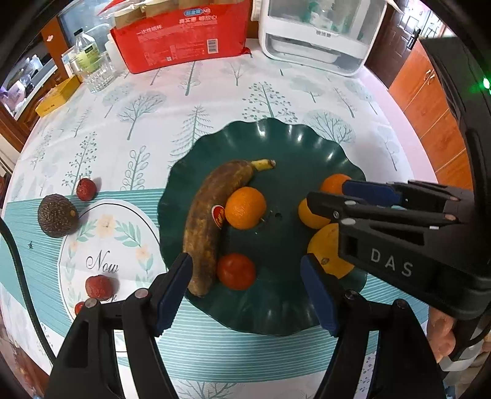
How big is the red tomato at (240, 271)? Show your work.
True size ≈ 3.4 cm
Opposite edges: (217, 271), (255, 271)
Apparent size = 255 - 217 = 38 px
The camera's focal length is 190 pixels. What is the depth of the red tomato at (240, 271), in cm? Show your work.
Depth = focal length · true size / apparent size = 190 · 3.4 / 38 = 17.0 cm
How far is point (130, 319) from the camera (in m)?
0.055
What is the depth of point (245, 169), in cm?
19.1
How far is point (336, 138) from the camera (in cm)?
25.3
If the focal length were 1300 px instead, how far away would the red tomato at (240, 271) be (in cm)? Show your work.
Depth = focal length · true size / apparent size = 1300 · 3.4 / 38 = 116.3 cm
